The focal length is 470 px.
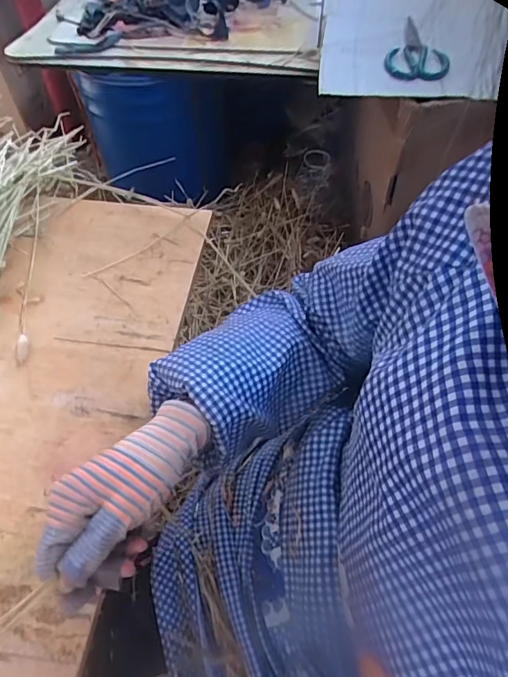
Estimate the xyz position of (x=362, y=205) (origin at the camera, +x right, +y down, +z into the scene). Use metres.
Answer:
(0.239, -0.293, 1.037)

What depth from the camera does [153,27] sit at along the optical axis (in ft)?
3.37

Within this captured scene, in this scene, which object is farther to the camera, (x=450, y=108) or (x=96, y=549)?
(x=450, y=108)

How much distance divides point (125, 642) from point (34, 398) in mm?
263

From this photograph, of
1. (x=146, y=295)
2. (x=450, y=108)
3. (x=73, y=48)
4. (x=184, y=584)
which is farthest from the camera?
(x=73, y=48)

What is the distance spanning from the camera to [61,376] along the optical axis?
493mm

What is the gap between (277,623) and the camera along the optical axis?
1.390 ft

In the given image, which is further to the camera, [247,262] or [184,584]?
[247,262]

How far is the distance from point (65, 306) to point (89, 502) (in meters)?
0.31

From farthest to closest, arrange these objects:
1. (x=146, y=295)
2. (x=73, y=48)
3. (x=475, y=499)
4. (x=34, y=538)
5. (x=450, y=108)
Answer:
(x=73, y=48)
(x=450, y=108)
(x=146, y=295)
(x=34, y=538)
(x=475, y=499)

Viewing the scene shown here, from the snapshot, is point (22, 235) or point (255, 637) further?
point (22, 235)

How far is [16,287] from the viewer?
562mm

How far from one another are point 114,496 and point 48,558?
51 mm

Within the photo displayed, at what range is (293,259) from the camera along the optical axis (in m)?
1.04

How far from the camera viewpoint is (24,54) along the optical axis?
103.3 centimetres

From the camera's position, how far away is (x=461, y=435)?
191 millimetres

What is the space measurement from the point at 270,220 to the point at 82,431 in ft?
2.50

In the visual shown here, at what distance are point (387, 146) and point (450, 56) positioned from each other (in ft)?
0.54

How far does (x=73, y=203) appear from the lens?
651 millimetres

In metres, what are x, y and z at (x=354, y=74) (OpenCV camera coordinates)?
(0.166, -0.433, 0.773)

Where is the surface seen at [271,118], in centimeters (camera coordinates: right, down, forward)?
(5.4, -67.6, 145.0)

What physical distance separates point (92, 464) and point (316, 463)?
0.18 metres

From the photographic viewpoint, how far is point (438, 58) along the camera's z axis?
2.616 feet
